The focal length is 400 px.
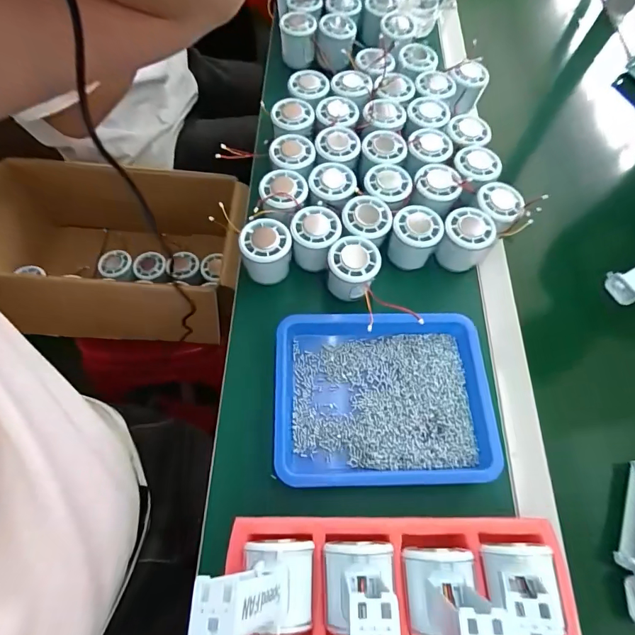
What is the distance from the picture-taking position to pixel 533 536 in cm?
33.9

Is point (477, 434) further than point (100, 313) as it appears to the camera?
No

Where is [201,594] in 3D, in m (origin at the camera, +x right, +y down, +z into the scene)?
(-0.063, 0.151, 0.219)

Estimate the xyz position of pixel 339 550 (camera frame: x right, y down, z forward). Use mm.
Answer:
(17, 182, 316)

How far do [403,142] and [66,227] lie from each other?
2.105 ft

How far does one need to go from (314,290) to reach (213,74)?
0.64 metres

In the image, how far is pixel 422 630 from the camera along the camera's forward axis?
299mm

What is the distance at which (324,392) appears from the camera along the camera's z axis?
16.87 inches

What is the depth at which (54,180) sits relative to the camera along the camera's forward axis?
663 millimetres

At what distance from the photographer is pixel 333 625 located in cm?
29.6

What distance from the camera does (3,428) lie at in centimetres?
25.0

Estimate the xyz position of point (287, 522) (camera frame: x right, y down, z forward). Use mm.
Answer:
(-26, 177, 347)

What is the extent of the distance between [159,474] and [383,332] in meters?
0.32

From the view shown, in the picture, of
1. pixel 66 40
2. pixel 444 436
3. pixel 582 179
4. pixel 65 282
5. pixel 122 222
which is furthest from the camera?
pixel 582 179

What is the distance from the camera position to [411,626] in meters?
0.31

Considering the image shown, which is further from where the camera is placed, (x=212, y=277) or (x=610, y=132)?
(x=610, y=132)

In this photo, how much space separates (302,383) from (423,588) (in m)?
0.21

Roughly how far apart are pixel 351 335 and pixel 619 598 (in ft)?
1.17

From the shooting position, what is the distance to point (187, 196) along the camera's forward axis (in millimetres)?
683

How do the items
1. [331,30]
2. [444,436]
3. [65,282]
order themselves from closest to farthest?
[444,436] → [65,282] → [331,30]

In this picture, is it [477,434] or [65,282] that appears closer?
[477,434]

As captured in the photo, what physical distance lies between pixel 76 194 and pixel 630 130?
3.887 feet

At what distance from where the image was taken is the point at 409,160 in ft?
1.66
